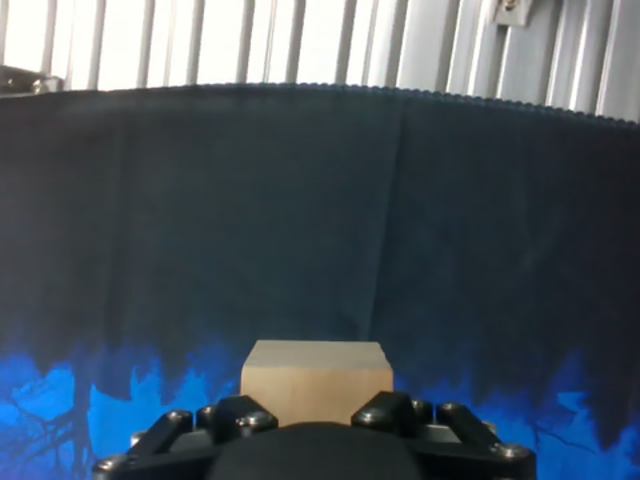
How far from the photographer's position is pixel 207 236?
48.6 cm

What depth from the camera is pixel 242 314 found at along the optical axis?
492 mm

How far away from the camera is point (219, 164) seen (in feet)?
1.572

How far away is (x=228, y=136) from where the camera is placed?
476 mm

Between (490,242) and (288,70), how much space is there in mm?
209

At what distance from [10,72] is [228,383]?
303 millimetres

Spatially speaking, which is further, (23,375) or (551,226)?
(23,375)

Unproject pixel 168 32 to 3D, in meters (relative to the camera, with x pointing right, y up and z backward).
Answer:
(-0.118, 0.162, -0.473)

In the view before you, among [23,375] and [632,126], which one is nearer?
[632,126]

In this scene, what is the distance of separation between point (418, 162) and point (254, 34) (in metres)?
0.163

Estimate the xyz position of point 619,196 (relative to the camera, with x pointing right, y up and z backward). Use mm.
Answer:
(232, 34, -467)

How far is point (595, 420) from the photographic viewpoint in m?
0.483

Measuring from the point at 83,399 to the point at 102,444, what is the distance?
4.1 centimetres

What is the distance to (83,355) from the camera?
50.2 cm

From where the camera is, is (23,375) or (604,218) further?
(23,375)

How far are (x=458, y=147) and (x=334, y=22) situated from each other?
13.7 cm

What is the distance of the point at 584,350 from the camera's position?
1.573 feet

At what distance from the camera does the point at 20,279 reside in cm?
49.7

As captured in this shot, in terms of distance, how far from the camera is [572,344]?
1.574ft

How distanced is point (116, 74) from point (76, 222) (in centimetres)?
12.2

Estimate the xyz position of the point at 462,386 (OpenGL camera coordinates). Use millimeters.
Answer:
(115, -118, -487)
